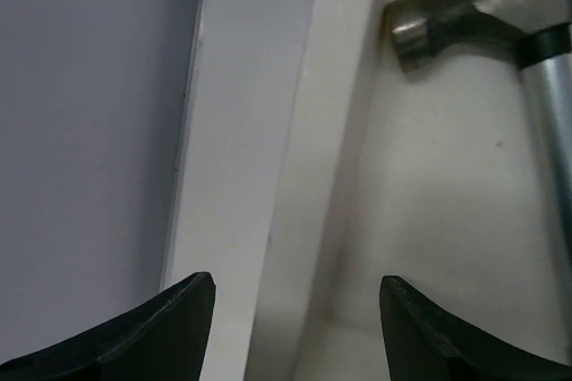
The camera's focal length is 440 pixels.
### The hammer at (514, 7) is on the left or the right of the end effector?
Right!

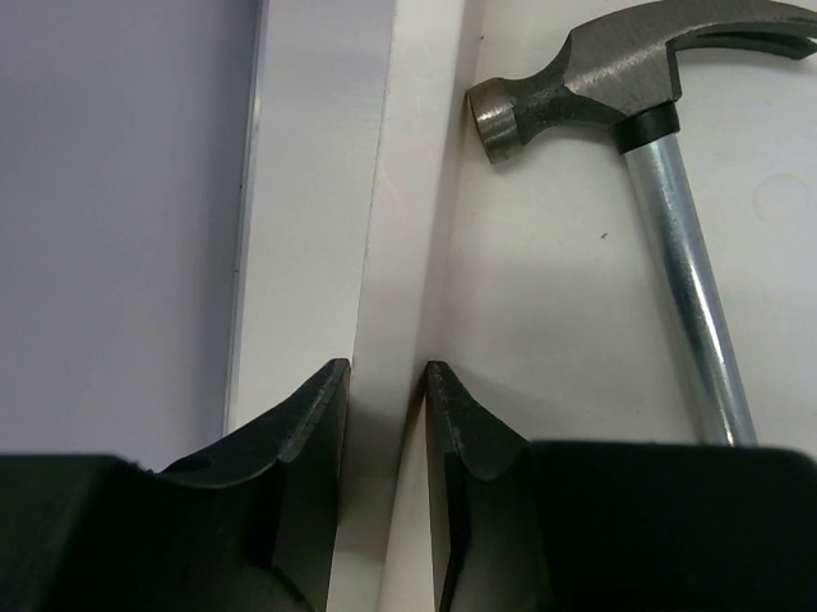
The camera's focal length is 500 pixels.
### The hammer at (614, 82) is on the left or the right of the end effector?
Right!

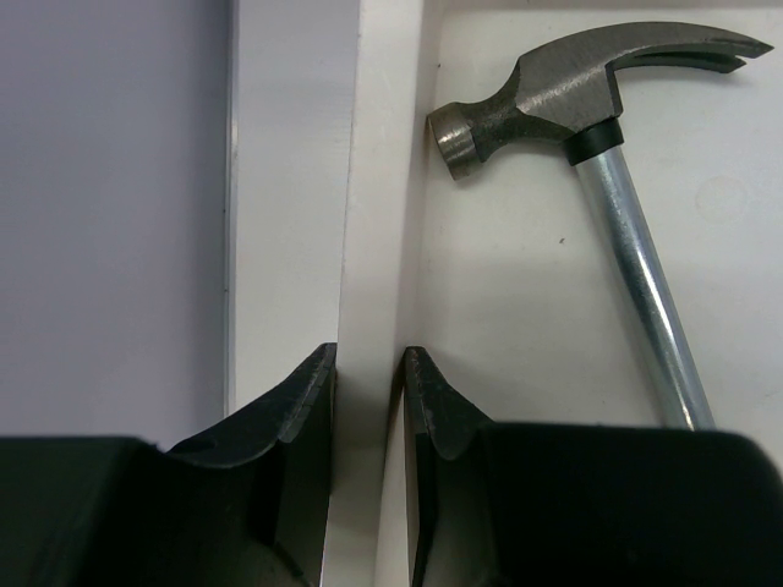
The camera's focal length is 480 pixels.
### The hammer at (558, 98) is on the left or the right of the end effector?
Right!

